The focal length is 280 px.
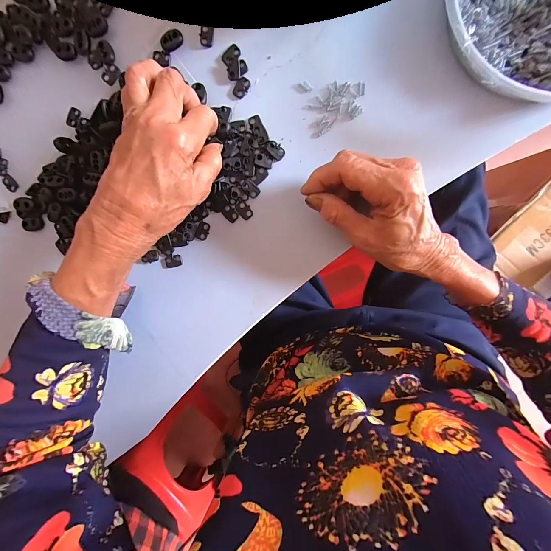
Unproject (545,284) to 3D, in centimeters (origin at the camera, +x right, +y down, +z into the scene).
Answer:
(45.8, 1.5, 46.8)

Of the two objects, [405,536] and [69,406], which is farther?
[69,406]

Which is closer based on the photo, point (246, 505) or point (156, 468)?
point (246, 505)

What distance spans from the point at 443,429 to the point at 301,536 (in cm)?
12.2

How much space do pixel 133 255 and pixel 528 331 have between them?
322 millimetres

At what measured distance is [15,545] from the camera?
16.2 centimetres

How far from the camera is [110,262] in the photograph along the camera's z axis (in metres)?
0.20

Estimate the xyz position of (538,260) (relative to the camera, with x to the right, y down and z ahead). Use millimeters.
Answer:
(447, -25, 470)

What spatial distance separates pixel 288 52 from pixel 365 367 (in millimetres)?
333

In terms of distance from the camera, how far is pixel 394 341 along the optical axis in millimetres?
346

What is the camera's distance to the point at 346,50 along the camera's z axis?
245mm

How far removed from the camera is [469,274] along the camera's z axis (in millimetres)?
224

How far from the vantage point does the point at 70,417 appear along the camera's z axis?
0.22 meters

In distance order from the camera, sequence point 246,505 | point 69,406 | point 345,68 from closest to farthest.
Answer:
1. point 246,505
2. point 69,406
3. point 345,68

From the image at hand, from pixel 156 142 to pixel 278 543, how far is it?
267 mm

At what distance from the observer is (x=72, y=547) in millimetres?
166

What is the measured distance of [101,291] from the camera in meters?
0.20

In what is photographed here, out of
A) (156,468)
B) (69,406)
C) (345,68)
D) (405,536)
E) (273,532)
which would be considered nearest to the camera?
(405,536)

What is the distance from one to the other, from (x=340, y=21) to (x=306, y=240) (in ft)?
0.63

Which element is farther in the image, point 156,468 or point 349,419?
point 156,468

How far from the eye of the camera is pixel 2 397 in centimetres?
19.3

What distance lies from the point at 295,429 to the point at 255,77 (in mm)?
330

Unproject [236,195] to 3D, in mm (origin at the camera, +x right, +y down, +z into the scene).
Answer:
(-38, -78, 270)
